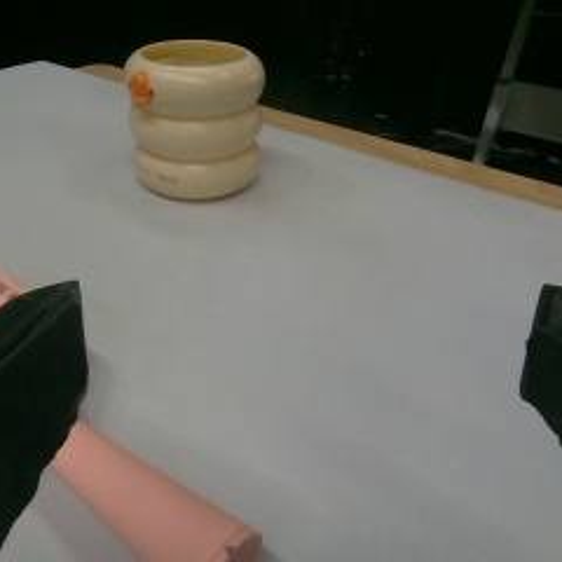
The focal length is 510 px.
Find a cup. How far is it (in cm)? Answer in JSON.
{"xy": [195, 78], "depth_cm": 33.6}
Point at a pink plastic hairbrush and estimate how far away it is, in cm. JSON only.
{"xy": [167, 523], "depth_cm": 16.5}
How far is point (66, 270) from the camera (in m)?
0.318
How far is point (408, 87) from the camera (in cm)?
180.2
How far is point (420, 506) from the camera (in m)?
0.201
